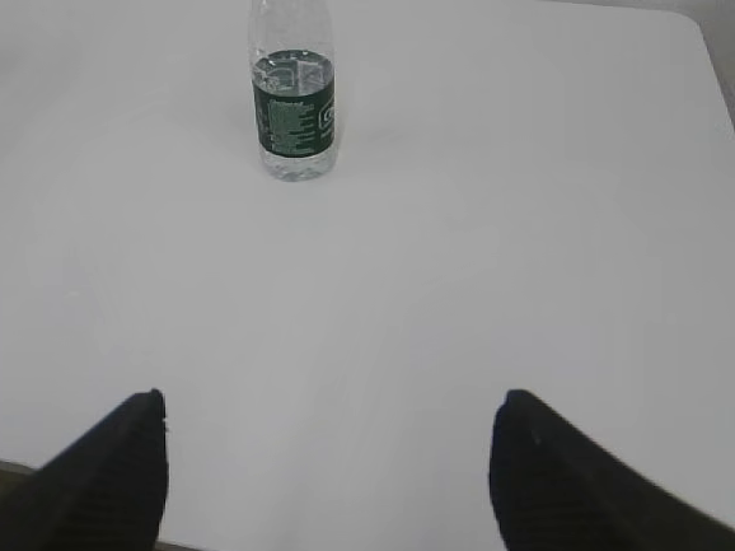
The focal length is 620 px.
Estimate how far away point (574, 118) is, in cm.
53.6
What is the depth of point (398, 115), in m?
0.541
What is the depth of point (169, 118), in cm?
53.5
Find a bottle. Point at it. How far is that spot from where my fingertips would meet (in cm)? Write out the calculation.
Where the fingertips would meet: at (324, 412), depth ≈ 12.1 cm
Bottle: at (294, 96), depth ≈ 42.9 cm
Forward = object depth − fingertip depth = 42.9 − 12.1 = 30.8 cm
Right of the fingertips ≈ -2.4 cm
Down from the fingertips ≈ -15.3 cm
Distance = √(forward² + right² + down²) = √(30.8² + (-2.4)² + (-15.3)²) = 34.5 cm
